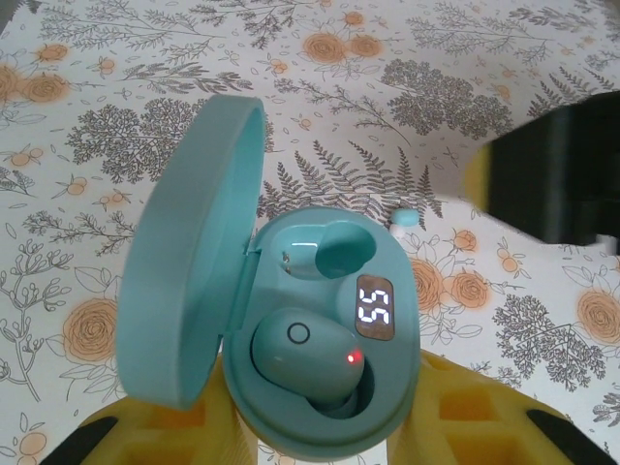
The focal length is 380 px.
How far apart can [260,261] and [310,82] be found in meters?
0.292

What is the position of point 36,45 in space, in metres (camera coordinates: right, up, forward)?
(-0.235, 0.159, 0.317)

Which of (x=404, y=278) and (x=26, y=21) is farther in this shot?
(x=26, y=21)

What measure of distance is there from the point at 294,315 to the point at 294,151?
0.823 feet

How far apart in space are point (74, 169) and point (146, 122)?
6.4 centimetres

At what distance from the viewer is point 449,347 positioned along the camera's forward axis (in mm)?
260

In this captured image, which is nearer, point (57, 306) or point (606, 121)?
point (606, 121)

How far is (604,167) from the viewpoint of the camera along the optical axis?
154 mm

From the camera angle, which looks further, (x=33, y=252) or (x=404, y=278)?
(x=33, y=252)

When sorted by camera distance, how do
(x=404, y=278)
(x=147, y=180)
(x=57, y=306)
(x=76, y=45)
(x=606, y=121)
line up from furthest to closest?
(x=76, y=45)
(x=147, y=180)
(x=57, y=306)
(x=606, y=121)
(x=404, y=278)

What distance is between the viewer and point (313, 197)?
29.3 cm

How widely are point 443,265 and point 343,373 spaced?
0.779 feet

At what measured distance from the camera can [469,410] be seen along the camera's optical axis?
0.069 m

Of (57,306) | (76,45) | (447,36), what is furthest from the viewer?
(447,36)

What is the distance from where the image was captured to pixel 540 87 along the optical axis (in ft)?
1.242

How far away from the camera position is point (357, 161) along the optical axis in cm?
31.2

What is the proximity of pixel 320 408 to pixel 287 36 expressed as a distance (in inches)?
14.43

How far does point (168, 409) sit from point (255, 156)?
0.056 meters

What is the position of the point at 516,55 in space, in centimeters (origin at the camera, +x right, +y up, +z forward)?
(21.4, 18.7, 39.3)

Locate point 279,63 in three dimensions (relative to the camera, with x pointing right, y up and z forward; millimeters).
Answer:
(-31, 155, 344)

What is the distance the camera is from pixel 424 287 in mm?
276

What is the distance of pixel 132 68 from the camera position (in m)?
0.320

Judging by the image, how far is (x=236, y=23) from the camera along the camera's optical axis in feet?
1.172
